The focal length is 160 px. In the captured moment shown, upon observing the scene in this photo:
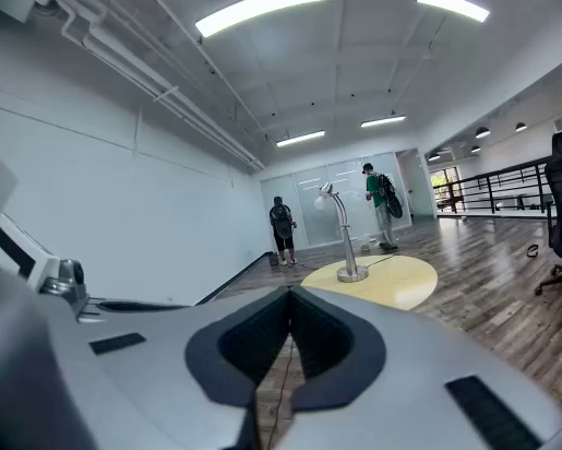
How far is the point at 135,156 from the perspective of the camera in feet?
5.504

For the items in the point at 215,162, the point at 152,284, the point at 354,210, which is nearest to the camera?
the point at 152,284

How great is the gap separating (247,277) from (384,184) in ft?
11.512

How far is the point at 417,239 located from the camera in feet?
9.868

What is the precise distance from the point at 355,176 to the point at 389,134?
193.2 centimetres

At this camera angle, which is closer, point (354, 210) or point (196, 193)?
point (196, 193)

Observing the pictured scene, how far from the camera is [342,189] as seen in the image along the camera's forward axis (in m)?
4.915

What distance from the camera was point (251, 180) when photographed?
541.2cm

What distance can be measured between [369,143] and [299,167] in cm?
248.8

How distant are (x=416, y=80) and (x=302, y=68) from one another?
3195mm

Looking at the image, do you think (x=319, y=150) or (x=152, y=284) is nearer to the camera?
(x=152, y=284)

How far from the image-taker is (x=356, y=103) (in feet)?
11.646

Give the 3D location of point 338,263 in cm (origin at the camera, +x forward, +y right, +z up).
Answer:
(102.6, 37.0, -25.5)

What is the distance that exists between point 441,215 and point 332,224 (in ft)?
12.144

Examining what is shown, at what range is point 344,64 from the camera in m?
2.460

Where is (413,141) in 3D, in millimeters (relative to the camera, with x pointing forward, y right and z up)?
(4154, 4436, 2696)

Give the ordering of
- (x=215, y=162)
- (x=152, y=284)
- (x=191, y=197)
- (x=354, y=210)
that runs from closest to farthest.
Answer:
(x=152, y=284) < (x=191, y=197) < (x=215, y=162) < (x=354, y=210)

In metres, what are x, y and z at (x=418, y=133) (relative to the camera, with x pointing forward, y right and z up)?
(4.033, 4.667, 2.971)

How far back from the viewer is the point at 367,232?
4.751 m

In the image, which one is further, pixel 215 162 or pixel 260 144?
pixel 260 144

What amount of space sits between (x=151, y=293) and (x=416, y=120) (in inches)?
310.71

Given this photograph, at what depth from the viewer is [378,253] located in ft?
9.965

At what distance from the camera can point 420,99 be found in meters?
3.168
